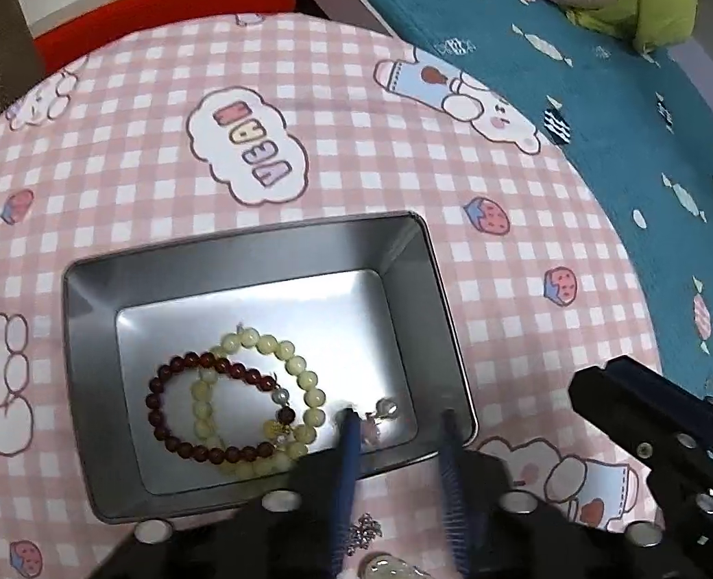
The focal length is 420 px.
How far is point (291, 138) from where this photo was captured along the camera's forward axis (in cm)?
24.3

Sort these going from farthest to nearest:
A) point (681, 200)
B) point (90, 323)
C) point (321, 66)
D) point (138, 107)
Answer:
point (681, 200), point (321, 66), point (138, 107), point (90, 323)

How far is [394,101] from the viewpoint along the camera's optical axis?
27.0 cm

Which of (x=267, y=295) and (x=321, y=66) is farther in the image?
(x=321, y=66)

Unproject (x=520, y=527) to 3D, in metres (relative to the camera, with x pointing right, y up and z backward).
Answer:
(0.029, -0.044, -0.064)

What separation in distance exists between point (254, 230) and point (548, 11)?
3.933ft

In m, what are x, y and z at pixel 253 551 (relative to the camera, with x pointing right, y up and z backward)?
(-0.019, -0.045, -0.062)

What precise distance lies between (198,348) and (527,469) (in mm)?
189

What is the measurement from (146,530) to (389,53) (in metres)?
0.32

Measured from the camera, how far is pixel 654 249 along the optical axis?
0.68m

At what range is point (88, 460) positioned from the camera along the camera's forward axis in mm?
114

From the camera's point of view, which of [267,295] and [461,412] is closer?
[461,412]

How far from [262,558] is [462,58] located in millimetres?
845

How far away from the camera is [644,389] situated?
117mm

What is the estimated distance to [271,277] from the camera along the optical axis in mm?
203

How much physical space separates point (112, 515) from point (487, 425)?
18.7 cm

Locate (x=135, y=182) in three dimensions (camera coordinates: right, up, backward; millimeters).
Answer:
(-128, 63, -214)

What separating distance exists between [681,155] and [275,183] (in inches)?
44.26

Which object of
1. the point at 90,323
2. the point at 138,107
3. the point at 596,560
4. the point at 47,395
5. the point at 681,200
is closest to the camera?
the point at 596,560

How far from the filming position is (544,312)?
24.3cm

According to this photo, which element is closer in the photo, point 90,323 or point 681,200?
point 90,323

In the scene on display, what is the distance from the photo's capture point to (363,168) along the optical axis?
24.7 cm

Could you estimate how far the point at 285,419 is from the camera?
19.0 centimetres
